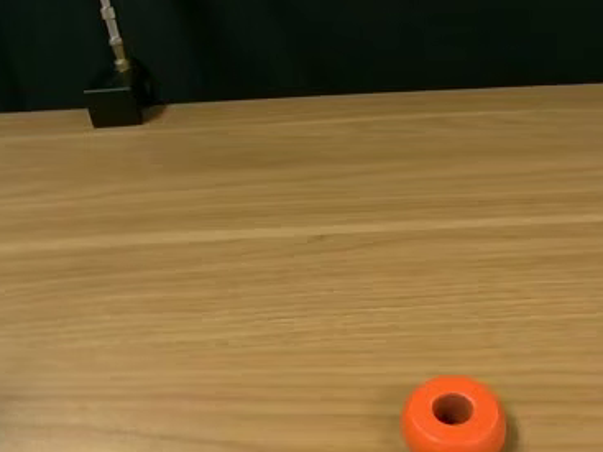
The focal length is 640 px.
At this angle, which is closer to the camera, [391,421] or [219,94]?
[391,421]

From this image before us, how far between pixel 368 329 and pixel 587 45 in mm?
486

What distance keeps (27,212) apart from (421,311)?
0.304m

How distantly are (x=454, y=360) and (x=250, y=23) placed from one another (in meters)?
0.508

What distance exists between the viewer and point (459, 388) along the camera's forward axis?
0.265m

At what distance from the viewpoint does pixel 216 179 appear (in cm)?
49.3

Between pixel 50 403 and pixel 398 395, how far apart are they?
16.9 cm

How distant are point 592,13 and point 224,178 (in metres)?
0.427

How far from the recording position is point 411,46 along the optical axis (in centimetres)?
69.2

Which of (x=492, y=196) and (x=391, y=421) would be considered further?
(x=492, y=196)

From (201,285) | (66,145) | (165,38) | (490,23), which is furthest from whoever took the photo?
(165,38)

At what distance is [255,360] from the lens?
324 mm

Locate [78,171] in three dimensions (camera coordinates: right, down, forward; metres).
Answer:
(-0.176, -0.042, 0.531)

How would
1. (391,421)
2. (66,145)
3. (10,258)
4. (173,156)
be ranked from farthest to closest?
(66,145) → (173,156) → (10,258) → (391,421)

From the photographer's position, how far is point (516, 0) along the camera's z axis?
65.0 centimetres

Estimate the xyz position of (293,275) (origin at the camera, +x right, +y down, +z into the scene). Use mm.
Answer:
(-4, 30, 382)

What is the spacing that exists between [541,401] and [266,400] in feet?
0.420

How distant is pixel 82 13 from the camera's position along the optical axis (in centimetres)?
71.7

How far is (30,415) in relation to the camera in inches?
12.23

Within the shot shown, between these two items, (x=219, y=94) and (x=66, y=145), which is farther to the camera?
(x=219, y=94)

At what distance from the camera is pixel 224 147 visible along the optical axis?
54.1 cm

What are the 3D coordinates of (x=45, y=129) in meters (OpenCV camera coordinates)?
(-0.232, -0.087, 0.612)

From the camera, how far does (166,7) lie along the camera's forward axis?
0.716 m
